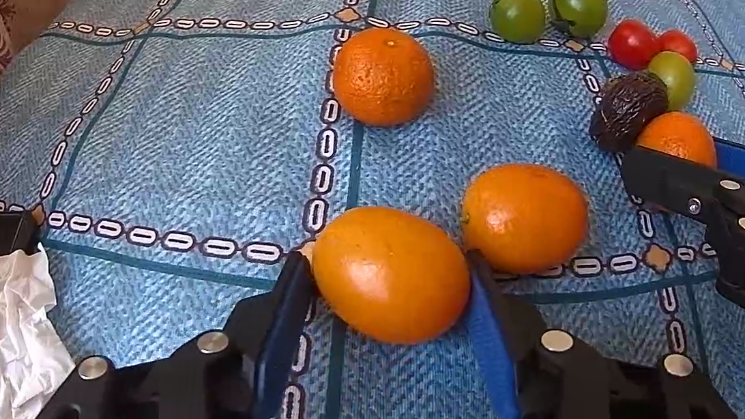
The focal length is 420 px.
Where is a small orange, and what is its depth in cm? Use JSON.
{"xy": [383, 74], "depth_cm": 14.7}
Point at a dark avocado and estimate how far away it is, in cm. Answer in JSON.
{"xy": [633, 99], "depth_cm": 14.1}
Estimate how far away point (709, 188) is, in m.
0.098
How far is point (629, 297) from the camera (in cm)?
12.2
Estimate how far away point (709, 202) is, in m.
0.096
